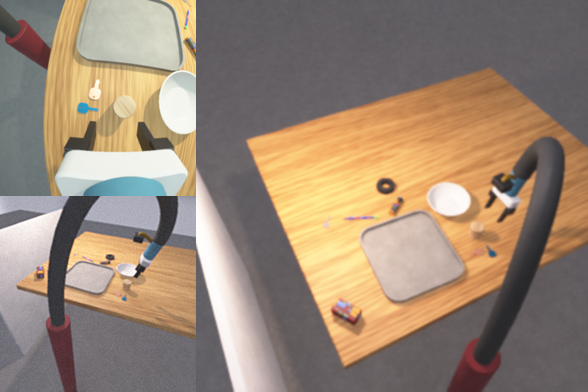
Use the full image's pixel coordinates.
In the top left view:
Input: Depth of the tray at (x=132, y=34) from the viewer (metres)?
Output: 0.263 m.
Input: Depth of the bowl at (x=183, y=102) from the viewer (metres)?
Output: 0.242 m.
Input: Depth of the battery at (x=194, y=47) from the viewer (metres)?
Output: 0.236 m.
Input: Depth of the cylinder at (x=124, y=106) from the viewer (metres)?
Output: 0.209 m.
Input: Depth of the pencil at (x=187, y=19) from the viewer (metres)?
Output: 0.254 m.
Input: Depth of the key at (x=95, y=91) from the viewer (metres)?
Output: 0.258 m.
